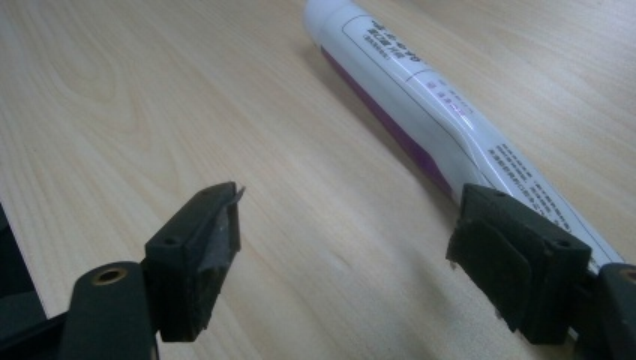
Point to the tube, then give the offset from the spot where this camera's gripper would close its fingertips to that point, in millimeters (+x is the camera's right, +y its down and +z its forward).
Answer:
(419, 98), offset (32, -39, 19)

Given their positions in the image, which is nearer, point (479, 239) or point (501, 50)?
point (479, 239)

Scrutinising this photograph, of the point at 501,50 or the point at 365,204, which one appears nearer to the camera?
the point at 365,204

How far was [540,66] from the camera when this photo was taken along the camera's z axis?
17.7cm

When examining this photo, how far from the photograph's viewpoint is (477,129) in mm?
121

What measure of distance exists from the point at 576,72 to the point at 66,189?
263 mm

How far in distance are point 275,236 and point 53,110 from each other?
144 mm

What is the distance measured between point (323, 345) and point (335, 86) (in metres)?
0.12

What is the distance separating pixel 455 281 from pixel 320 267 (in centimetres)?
5.2

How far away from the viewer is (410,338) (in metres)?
0.11

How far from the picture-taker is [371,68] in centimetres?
14.4

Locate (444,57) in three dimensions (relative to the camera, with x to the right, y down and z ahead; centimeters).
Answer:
(7.2, -6.9, 18.3)

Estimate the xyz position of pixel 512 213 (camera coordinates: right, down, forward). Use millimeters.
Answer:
(44, 8, 73)

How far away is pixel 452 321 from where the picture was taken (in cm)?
11.7

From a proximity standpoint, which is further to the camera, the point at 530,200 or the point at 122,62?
the point at 122,62

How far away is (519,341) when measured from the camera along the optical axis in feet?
0.37

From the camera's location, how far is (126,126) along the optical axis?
0.545 ft

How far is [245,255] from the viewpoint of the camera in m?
0.13
